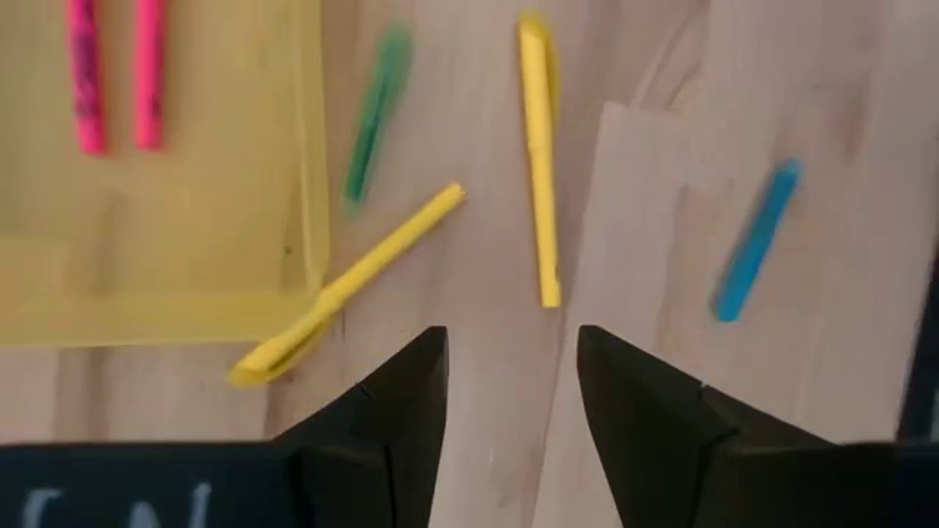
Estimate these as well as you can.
**Suppose a tracker confused the two and placed the yellow marker @ (282, 351) at the pink marker @ (82, 30)'s location. In the image, is its error toward the right or left?**
Left

**If the image were rotated 90 degrees counterclockwise, would the blue marker @ (751, 251) be above or below the yellow marker @ (282, 351)?**
Above

**If the left side of the image is trimmed away right up to the gripper, is the blue marker @ (751, 251) removed?**
No

**Zoomed in at the top of this image and scrolling down, which of the blue marker @ (751, 251) or the yellow marker @ (282, 351) comes into view first?**
The blue marker

